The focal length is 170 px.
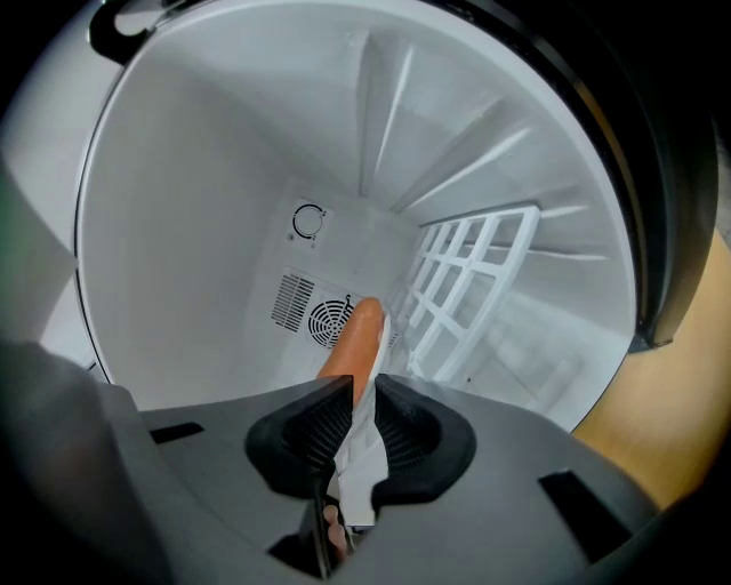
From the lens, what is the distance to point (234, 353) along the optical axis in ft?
0.789

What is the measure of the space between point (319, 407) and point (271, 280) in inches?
8.54

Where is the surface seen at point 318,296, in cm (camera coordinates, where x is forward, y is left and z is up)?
(24.7, 6.8, -0.9)

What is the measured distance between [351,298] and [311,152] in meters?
0.183

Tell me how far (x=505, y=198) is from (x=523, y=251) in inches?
1.15

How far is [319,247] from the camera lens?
22.8cm

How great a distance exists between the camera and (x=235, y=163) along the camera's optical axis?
3.97 inches

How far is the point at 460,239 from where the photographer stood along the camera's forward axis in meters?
0.114

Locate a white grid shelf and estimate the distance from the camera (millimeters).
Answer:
(468,281), 93 millimeters

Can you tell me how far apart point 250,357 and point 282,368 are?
64mm

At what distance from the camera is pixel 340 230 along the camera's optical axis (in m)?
0.222

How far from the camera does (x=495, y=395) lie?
0.200 metres

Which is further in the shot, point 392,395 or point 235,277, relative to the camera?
point 235,277

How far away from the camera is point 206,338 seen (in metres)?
0.157

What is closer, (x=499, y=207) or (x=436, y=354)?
(x=499, y=207)

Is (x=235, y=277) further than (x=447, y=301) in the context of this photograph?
Yes

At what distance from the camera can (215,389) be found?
0.618 feet

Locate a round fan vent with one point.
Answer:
(319, 311)

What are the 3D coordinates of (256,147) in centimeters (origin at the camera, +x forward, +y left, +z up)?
(10.8, 9.3, 12.2)
